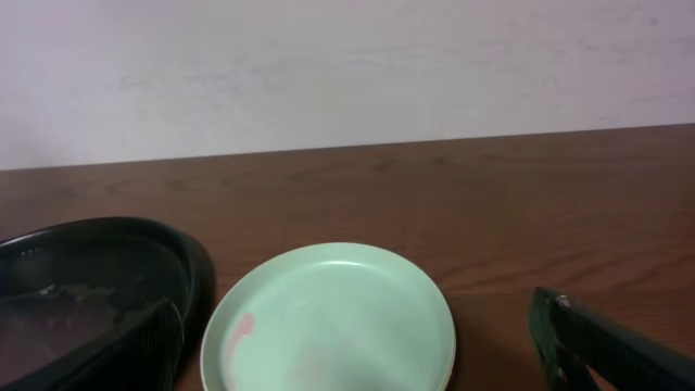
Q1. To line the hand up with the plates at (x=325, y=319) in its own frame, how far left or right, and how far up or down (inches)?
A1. Left by 0.7 in, then down by 5.9 in.

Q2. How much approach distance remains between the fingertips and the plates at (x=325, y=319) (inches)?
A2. About 6.1 in.

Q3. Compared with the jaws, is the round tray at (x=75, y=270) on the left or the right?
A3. Left.

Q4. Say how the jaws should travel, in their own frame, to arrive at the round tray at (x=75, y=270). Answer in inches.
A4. Left by 11.9 in, then down by 6.6 in, then forward by 9.6 in.

